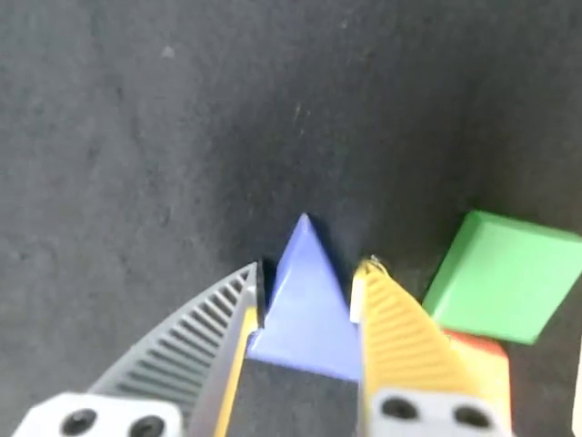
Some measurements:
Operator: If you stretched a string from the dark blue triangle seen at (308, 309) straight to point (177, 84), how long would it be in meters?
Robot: 0.069 m
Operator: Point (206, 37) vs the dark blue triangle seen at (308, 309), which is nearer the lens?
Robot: point (206, 37)
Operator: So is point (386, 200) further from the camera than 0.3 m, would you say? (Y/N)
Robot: N
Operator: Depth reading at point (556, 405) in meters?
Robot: 0.148 m
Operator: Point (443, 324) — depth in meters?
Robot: 0.120 m
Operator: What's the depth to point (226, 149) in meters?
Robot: 0.101 m
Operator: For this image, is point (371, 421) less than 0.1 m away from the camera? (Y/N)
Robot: Y
